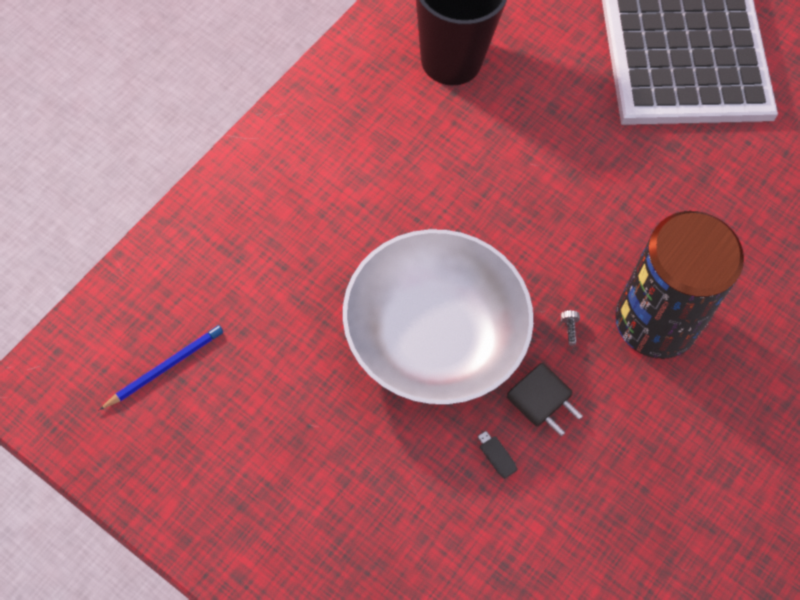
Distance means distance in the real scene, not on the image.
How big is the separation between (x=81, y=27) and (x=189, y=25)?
17.8 centimetres

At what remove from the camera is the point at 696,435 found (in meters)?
0.93

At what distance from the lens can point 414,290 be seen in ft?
3.16

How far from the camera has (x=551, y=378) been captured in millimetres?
929

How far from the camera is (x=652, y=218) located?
1.01 metres

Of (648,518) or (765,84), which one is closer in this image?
(648,518)

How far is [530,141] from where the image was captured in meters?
1.03

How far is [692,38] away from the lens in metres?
1.06

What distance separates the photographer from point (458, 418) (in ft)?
3.04

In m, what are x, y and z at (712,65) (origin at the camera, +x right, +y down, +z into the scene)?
(0.263, -0.198, 1.052)

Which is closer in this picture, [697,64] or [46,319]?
[46,319]

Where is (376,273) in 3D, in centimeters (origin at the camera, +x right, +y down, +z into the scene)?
(-1.8, -2.0, 94.6)

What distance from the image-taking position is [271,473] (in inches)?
35.55

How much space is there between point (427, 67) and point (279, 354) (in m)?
0.28

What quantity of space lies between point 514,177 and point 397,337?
173mm

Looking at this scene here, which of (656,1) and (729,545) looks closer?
(729,545)

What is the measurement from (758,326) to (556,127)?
0.23 m
